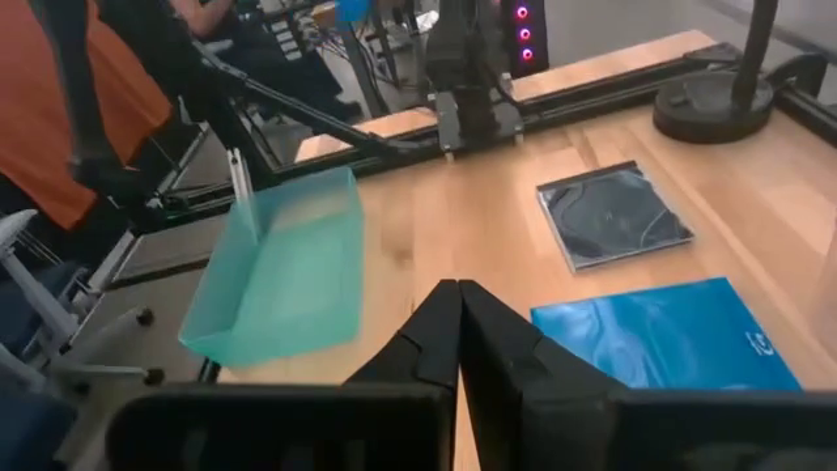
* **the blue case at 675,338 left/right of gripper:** Right.
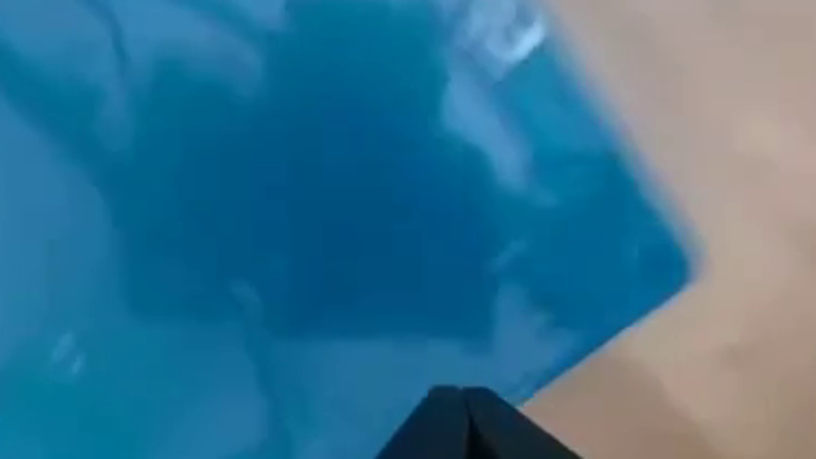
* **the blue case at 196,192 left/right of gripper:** Left.
